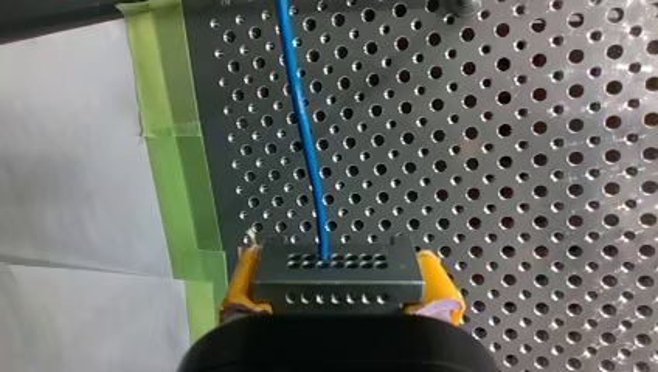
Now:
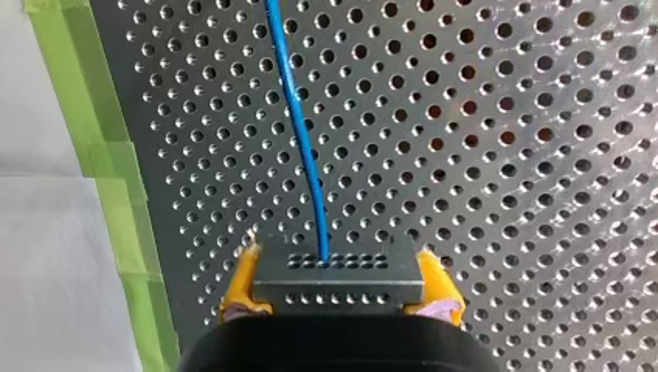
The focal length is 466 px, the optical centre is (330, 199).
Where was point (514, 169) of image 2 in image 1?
[580, 307]
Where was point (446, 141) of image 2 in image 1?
[517, 278]
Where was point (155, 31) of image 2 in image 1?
[258, 163]
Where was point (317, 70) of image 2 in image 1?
[401, 207]
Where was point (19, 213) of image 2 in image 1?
[105, 303]
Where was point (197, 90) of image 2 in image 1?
[289, 213]
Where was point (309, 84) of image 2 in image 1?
[392, 218]
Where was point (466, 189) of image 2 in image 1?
[534, 322]
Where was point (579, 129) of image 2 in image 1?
[641, 278]
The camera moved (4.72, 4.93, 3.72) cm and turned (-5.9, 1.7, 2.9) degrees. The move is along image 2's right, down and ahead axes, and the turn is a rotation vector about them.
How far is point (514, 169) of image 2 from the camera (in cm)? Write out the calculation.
In image 1: (580, 307)
Lens distortion: small
Without the rotation = (580, 307) rotated by (5.9, -1.7, -2.9) degrees = (562, 244)
Parallax in y = 244 − 169 = 75 px
Pixels from centre = 244 − 199 = 45 px
Depth = (focal length × move down − pixels from centre × move ahead) / parallax = (466 × 4.93 − 45 × 3.72) / 75 = (2297.38 − 167.4) / 75 = 2129.98 / 75 = 28.4 cm
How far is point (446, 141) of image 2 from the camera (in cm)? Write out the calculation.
In image 1: (517, 278)
Lens distortion: small
Without the rotation = (517, 278) rotated by (5.9, -1.7, -2.9) degrees = (502, 220)
Parallax in y = 220 − 141 = 79 px
Pixels from centre = 220 − 199 = 21 px
Depth = (focal length × move down − pixels from centre × move ahead) / parallax = (466 × 4.93 − 21 × 3.72) / 79 = (2297.38 − 78.12) / 79 = 2219.26 / 79 = 28.1 cm
